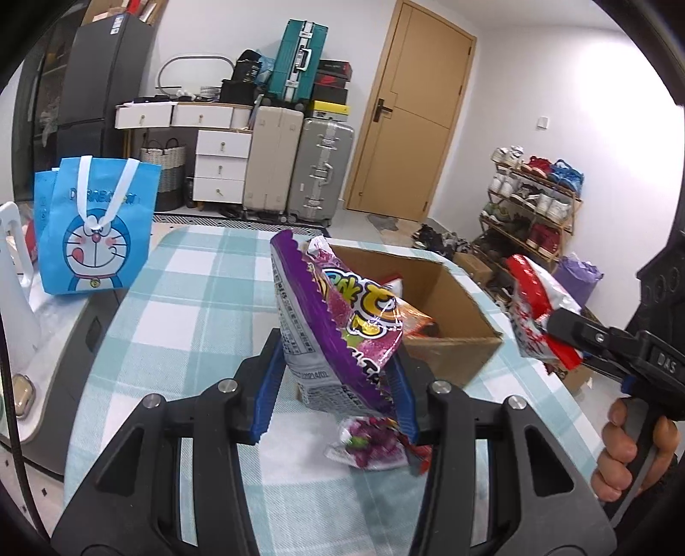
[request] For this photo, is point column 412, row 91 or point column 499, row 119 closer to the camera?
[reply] point column 499, row 119
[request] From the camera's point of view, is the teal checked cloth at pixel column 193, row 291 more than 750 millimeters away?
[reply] no
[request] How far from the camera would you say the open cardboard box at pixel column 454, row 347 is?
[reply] 267 millimeters
